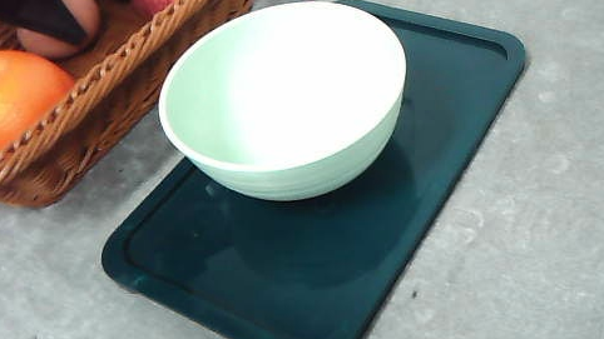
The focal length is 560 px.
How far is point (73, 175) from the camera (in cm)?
35.9
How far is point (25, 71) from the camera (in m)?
0.333
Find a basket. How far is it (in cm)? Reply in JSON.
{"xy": [122, 71], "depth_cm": 33.1}
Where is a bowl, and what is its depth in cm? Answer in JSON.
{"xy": [281, 103], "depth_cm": 35.6}
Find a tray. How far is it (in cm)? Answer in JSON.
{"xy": [290, 278], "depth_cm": 30.4}
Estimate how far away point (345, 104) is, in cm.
34.8
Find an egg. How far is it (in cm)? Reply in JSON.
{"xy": [80, 5], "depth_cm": 40.6}
